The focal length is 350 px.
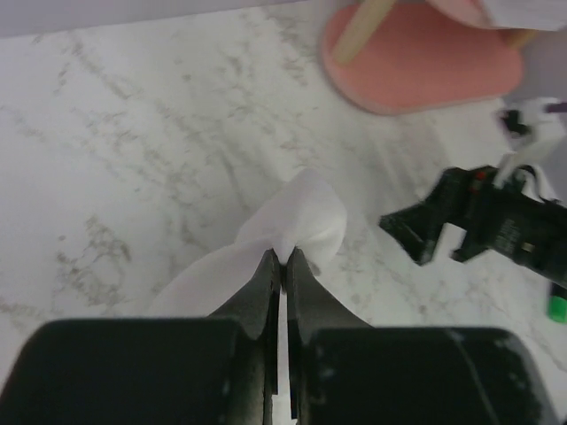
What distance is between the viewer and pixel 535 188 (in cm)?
32.5

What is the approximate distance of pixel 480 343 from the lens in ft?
0.111

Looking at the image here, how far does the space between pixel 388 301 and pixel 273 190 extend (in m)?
0.199

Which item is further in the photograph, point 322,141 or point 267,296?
point 322,141

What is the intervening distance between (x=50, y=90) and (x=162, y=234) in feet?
0.646

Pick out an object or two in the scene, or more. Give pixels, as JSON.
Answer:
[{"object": "white shirt", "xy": [306, 217]}]

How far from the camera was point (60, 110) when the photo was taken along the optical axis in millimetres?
367

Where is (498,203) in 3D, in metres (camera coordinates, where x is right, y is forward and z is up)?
(0.187, 0.307, 0.010)

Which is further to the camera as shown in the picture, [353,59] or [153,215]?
[353,59]

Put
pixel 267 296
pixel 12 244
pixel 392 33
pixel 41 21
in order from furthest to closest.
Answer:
pixel 392 33 > pixel 41 21 > pixel 12 244 > pixel 267 296

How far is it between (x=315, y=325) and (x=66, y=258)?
33.9 cm

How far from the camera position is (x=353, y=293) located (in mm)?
421

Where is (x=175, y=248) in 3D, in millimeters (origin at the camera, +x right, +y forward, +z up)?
(-120, 369, -36)

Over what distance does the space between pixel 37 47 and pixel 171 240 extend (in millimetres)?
259

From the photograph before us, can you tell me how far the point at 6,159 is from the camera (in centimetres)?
33.8

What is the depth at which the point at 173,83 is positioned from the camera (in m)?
0.417

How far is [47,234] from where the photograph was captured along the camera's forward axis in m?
0.333

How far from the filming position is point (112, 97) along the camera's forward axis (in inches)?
15.30
